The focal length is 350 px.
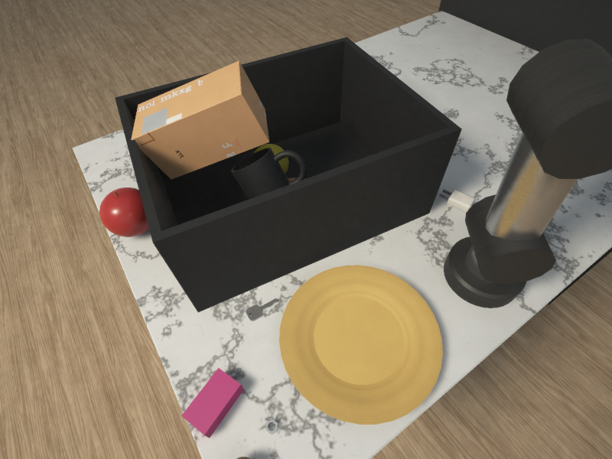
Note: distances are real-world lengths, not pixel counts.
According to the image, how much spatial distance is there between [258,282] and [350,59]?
1.379 feet

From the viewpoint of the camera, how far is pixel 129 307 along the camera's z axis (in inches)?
51.47

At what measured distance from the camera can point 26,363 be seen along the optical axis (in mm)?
1192

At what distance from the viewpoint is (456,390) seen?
1100 mm

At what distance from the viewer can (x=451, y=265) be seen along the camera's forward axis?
0.491 m

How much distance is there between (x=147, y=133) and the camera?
0.459 meters

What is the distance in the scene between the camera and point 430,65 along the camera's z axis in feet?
2.903

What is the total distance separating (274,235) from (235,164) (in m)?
0.287

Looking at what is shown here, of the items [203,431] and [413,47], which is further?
[413,47]

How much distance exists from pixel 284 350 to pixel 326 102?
481mm

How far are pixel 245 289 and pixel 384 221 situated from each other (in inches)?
9.22

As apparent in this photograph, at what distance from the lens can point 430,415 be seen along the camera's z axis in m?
1.061

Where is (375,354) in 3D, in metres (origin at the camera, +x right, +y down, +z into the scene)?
(0.089, 0.159, 0.448)

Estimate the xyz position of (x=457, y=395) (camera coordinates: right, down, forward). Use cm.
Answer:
(46.9, 51.7, 109.1)

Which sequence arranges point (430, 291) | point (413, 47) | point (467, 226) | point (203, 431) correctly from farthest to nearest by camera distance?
point (413, 47) → point (430, 291) → point (467, 226) → point (203, 431)

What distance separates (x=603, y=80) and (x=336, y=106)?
19.93 inches

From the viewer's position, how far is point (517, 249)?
0.389 metres

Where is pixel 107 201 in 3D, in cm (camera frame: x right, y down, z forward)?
(-30.1, -4.2, 53.2)

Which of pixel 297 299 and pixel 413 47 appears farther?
pixel 413 47

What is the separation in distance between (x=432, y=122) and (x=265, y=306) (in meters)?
0.347

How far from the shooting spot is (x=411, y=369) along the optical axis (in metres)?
0.430

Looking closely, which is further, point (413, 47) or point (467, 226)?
point (413, 47)

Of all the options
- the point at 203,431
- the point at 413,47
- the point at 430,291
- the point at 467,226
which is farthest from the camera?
the point at 413,47
